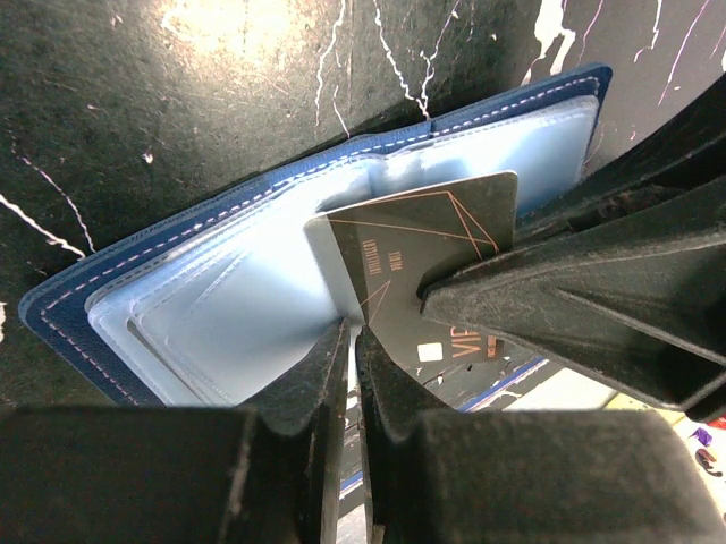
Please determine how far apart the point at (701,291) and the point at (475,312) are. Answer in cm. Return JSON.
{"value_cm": 5.7}
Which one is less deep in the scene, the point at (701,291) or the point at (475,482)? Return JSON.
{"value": "point at (475,482)"}
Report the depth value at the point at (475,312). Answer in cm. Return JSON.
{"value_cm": 13.0}
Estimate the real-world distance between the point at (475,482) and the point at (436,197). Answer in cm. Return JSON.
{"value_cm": 8.7}
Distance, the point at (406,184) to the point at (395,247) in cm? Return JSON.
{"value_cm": 1.7}
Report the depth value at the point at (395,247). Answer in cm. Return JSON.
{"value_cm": 12.1}
